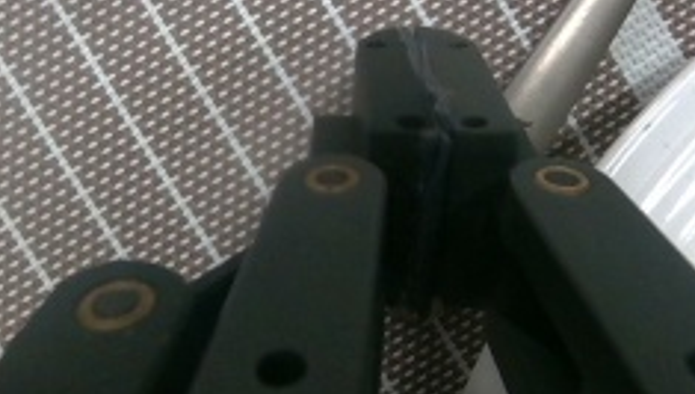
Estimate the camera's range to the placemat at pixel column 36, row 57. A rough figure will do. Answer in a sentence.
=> Its depth is about 100 mm.
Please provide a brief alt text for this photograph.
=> Black gripper above a patterned woven surface
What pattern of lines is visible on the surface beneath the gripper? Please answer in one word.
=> Striped
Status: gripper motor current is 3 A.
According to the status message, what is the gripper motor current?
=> The gripper motor current is 3 A.
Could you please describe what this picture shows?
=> The picture shows a black robotic gripper with its jaws together over a brown and white woven surface, with a grey metallic rod and part of a curved white object to the right.
